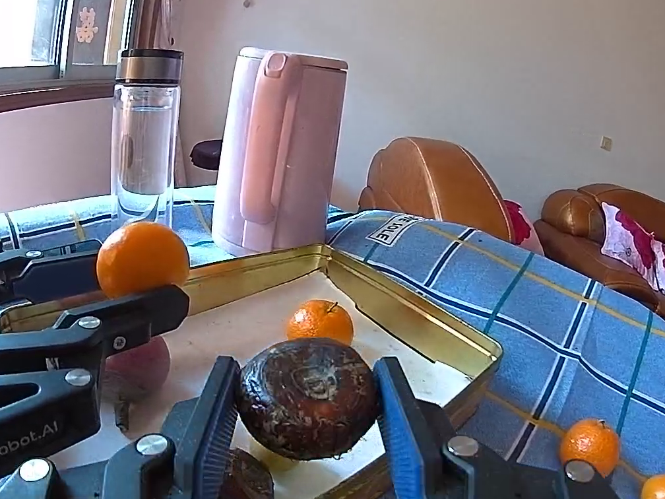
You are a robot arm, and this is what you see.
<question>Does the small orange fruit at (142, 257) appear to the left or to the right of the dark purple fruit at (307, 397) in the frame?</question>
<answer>Left</answer>
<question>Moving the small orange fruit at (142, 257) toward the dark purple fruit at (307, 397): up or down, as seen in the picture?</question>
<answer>Down</answer>
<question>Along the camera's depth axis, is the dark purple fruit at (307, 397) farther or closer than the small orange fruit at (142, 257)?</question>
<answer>Closer</answer>
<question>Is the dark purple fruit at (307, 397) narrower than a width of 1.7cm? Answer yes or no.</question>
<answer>No</answer>
